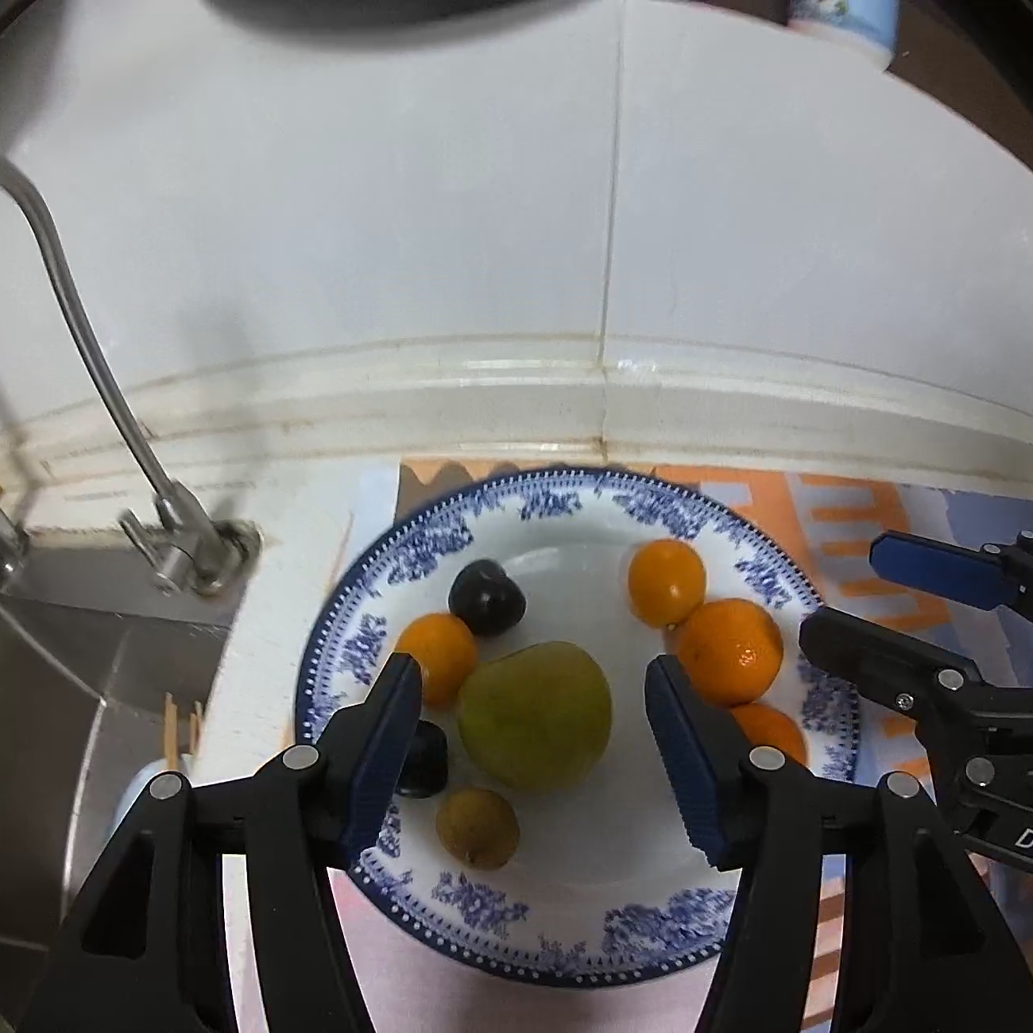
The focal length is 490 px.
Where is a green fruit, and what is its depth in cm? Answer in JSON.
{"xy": [536, 712], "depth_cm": 12.4}
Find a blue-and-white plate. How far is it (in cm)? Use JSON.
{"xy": [607, 895], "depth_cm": 12.4}
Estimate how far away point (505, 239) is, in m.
0.20
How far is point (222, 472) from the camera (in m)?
0.27
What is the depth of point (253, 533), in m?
0.24
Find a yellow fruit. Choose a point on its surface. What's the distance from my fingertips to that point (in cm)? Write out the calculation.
Where the fingertips would meet: pixel (532, 667), depth ≈ 13.1 cm
Yellow fruit: pixel (664, 575), depth ≈ 18.0 cm
Ahead = object depth - fingertip depth = 18.0 - 13.1 = 4.9 cm
Right of the fingertips ≈ 5.0 cm
Down from the fingertips ≈ -2.1 cm
Straight-line distance = √(ahead² + right² + down²) = √(4.9² + 5.0² + (-2.1)²) = 7.3 cm
